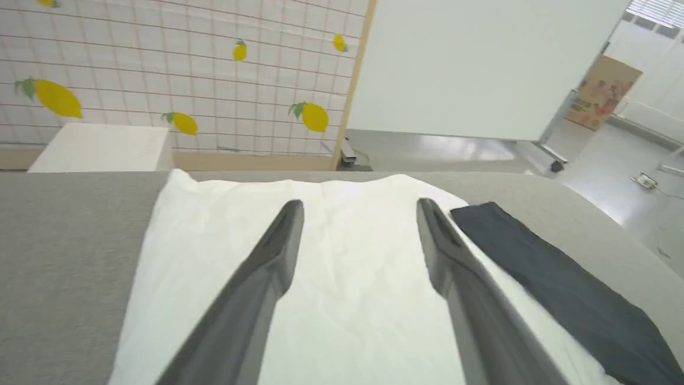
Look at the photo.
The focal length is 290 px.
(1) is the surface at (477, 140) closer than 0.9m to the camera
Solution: no
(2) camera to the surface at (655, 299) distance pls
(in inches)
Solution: Somewhere near 13.1in.
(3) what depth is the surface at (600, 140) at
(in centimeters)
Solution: 213.7cm, roughly.
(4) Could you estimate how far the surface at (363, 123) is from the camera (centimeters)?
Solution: Estimated at 110.6cm.
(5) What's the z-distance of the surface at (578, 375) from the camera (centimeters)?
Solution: It's about 21.9cm away.
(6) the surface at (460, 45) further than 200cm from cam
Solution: no
